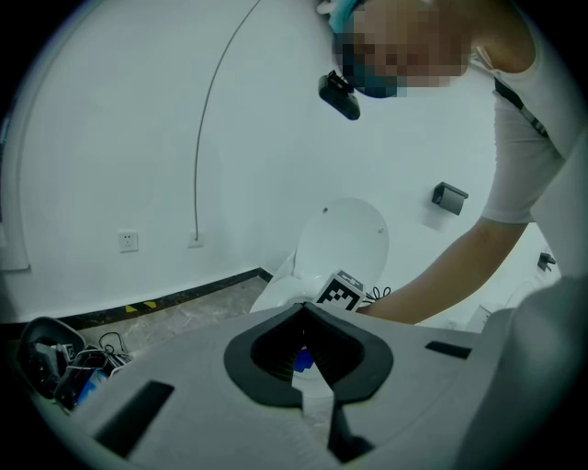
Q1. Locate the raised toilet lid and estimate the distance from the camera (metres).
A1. (342, 240), 0.572 m

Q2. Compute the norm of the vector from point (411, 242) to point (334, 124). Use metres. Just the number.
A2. 0.940

